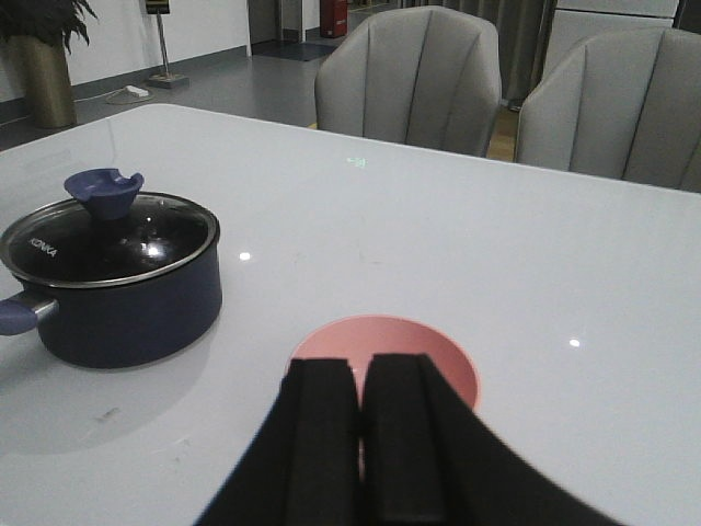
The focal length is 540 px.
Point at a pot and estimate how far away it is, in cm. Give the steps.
Location: (115, 263)
Edge pixels: (110, 169), (110, 367)
Size in the image = 367 − 169 = 198 px
Real size ≈ 16.9 cm
Depth = focal length × real size / size in the image = 540 × 16.9 / 198 = 46.1 cm
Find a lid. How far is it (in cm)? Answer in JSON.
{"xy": [64, 246], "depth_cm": 43.6}
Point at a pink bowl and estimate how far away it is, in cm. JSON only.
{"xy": [354, 339], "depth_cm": 42.6}
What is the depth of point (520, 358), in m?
0.476
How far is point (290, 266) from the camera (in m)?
0.599
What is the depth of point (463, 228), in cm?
68.7
